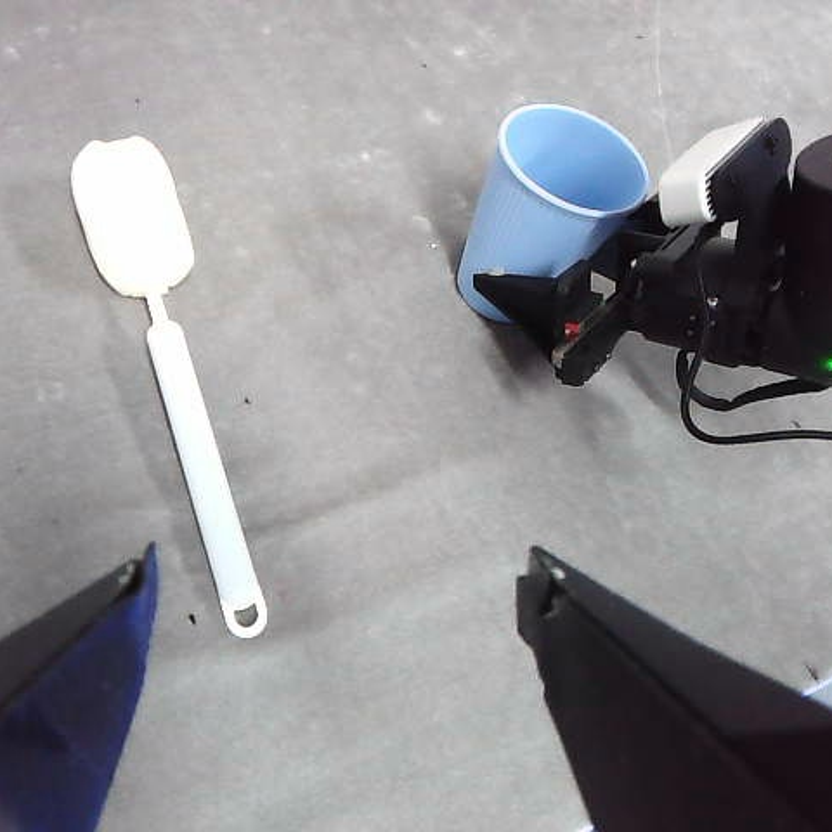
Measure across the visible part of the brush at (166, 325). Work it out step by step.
Physical span: about 26.9 cm
Endpoints: (108, 142), (263, 629)
Span in the image = sqrt((263 - 108)^2 + (629 - 142)^2) = 511 px
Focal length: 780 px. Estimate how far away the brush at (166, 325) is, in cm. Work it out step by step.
Distance from the camera = focal length * physical span / span in the image = 780 * 26.9 / 511 = 41.1 cm
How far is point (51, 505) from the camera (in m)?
0.373
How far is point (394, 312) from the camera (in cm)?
47.9
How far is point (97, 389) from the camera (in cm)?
41.0
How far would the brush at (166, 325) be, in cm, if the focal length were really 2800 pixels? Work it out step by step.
Distance from the camera = focal length * physical span / span in the image = 2800 * 26.9 / 511 = 147.4 cm
